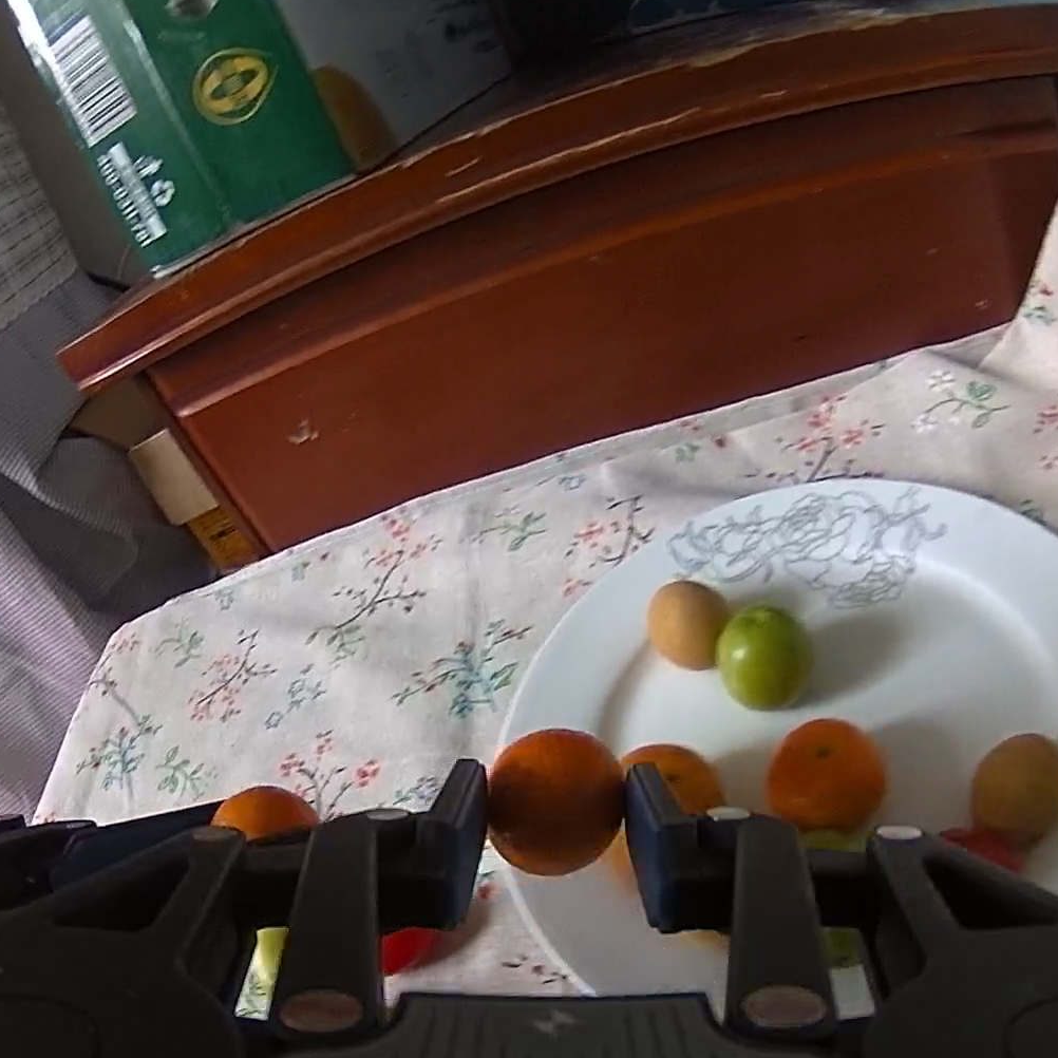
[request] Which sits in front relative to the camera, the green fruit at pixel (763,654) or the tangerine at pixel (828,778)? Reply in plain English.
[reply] The tangerine, I think.
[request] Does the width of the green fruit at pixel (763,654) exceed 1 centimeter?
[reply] Yes
